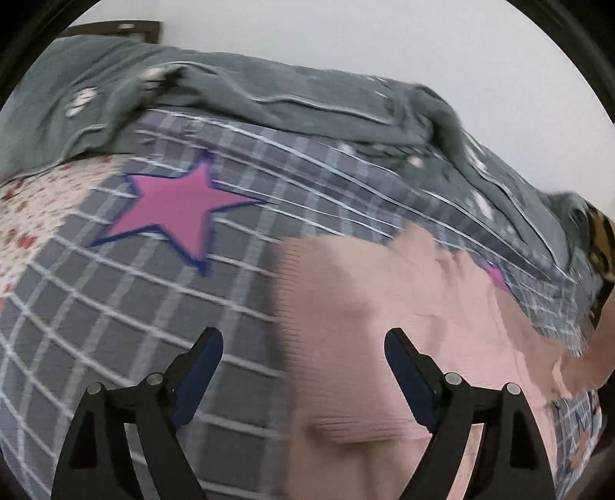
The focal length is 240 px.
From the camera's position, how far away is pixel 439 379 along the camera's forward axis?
69 mm

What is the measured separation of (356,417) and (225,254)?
0.151 m

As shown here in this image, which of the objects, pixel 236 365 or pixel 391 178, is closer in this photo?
pixel 236 365

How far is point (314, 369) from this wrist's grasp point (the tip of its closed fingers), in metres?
0.028

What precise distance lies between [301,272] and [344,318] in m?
0.048

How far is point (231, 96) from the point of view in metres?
0.242

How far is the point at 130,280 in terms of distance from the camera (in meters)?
0.140

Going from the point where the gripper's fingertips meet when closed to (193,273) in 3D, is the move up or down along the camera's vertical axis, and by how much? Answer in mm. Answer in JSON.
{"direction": "up", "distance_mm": 30}

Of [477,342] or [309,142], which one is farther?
[309,142]

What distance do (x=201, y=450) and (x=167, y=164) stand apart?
301 millimetres

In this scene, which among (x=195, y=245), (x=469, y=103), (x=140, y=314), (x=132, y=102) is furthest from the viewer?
(x=469, y=103)

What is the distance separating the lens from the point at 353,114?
11.40 inches

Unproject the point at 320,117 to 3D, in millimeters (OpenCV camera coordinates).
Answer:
(23, -209, 283)

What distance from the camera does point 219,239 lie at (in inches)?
7.58

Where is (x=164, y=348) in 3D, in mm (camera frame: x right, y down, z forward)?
(-84, 49, 119)

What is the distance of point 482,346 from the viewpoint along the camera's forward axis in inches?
7.36

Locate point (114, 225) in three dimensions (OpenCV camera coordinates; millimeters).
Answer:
(-177, -39, 166)

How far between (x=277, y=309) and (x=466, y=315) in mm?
205

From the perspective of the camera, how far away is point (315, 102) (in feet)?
0.911

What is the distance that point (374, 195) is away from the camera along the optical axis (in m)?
0.302

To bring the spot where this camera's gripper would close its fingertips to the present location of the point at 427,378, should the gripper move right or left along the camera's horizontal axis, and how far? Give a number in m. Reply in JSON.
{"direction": "right", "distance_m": 0.045}

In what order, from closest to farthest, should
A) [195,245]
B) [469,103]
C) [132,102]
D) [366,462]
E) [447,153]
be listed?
[366,462] < [195,245] < [132,102] < [447,153] < [469,103]

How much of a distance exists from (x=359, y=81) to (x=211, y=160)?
29.9 cm

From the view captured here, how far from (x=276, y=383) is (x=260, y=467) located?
54 millimetres

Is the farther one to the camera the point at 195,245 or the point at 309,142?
the point at 309,142

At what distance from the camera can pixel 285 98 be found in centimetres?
26.4

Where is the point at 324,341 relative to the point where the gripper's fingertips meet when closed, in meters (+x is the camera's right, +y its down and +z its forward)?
(0.014, 0.014, 0.018)
